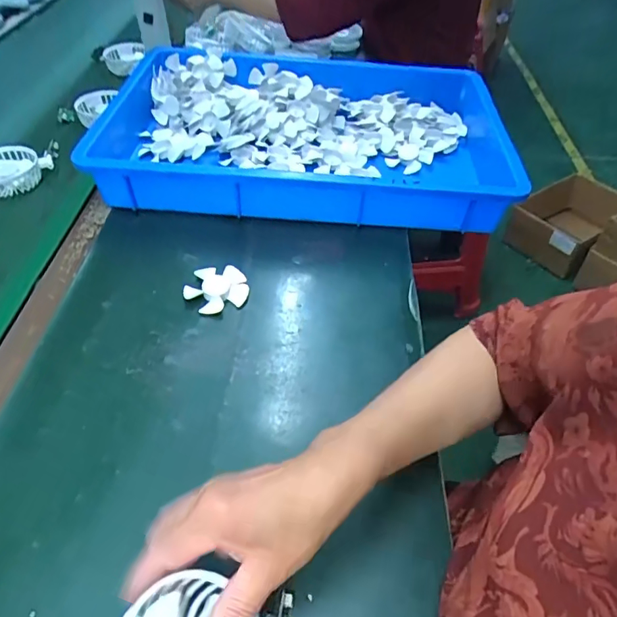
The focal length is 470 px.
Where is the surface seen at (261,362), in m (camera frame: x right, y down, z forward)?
(-0.048, 0.056, 0.487)

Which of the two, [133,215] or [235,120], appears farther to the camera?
[235,120]

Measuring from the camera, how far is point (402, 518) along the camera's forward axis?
0.375 m

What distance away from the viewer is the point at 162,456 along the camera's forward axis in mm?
413

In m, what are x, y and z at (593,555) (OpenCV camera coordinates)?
(0.134, 0.116, 0.222)

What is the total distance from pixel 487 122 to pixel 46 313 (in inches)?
27.59

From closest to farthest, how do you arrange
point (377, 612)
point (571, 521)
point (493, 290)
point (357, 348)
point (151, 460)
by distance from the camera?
point (571, 521), point (377, 612), point (151, 460), point (357, 348), point (493, 290)

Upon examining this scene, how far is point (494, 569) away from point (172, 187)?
524mm

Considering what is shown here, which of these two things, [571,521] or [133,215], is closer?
[571,521]

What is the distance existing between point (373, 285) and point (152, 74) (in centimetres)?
51.3

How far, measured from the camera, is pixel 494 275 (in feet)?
5.169

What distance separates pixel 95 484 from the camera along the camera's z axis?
39.2 centimetres

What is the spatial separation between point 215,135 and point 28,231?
11.97 inches

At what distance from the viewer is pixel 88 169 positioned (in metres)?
0.576

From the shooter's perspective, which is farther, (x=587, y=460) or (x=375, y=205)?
(x=375, y=205)

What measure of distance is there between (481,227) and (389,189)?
0.458ft

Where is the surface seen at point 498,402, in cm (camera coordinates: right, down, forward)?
(15.2, 7.5, 38.0)

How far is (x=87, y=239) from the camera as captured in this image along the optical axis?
1.952ft

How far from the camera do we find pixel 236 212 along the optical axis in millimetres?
628

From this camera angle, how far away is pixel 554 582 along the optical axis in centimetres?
23.3

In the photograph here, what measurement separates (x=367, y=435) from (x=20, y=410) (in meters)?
0.325

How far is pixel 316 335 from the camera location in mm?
515

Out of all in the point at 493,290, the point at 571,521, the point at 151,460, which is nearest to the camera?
the point at 571,521
